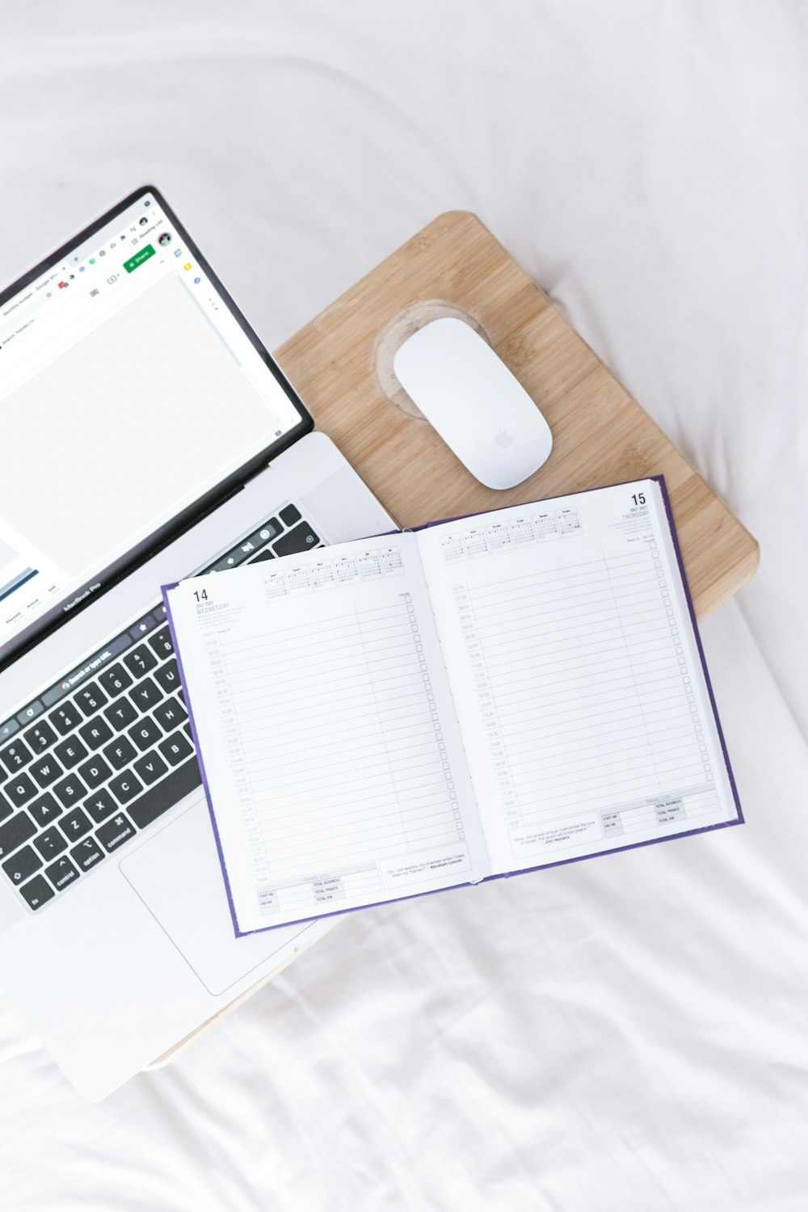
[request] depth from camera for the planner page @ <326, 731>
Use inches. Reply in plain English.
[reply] Measured from the camera, the planner page @ <326, 731> is 32.0 inches away.
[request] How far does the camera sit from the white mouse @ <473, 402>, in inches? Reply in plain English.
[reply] From where the picture was taken, the white mouse @ <473, 402> is about 33.1 inches away.
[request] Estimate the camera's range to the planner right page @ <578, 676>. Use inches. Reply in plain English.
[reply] The scene depth at the planner right page @ <578, 676> is 32.2 inches.
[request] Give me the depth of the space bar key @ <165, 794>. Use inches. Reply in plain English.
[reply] The depth of the space bar key @ <165, 794> is 33.0 inches.
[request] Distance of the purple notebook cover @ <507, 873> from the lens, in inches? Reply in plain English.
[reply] The distance between the lens and the purple notebook cover @ <507, 873> is 32.0 inches.
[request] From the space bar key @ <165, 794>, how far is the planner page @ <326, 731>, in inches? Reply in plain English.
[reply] The straight-line distance between the space bar key @ <165, 794> and the planner page @ <326, 731> is 4.5 inches.
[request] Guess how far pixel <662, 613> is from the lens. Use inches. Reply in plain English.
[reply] In this image, the depth of pixel <662, 613> is roughly 32.2 inches.
